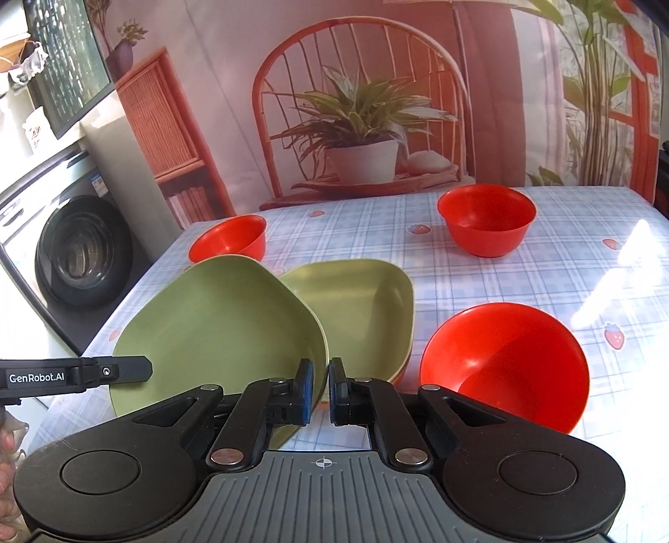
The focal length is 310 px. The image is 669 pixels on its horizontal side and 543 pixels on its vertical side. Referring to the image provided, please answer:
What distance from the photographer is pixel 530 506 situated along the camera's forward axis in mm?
35

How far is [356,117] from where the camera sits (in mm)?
519

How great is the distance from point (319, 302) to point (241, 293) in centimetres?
12.3

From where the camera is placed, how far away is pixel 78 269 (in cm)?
111.8

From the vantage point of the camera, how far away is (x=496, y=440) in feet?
0.18

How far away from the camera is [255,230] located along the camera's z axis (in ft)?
1.46

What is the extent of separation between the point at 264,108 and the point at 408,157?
30.1cm

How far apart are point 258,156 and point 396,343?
53.1 cm

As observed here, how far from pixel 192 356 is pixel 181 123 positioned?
60.7 centimetres

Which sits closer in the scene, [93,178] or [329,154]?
[329,154]

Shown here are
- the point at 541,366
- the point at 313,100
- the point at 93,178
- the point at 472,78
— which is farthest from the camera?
the point at 93,178

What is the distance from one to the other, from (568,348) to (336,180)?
0.55 m

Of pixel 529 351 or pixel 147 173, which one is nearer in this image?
pixel 529 351

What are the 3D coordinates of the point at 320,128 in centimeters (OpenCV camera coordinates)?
(0.2, -31.7, 54.9)

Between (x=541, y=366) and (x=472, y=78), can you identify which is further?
(x=472, y=78)

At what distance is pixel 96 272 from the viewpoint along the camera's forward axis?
117.3 cm

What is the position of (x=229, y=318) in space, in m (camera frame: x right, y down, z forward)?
(-0.062, 0.019, 0.210)

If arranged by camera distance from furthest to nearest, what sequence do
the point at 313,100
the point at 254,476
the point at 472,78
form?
1. the point at 313,100
2. the point at 472,78
3. the point at 254,476

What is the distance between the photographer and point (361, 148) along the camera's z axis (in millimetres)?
560

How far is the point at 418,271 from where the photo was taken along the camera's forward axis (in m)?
0.34

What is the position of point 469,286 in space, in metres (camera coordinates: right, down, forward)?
(0.154, -0.006, 0.298)

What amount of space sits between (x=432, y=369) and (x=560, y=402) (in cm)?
9.9

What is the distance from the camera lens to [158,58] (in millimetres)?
466
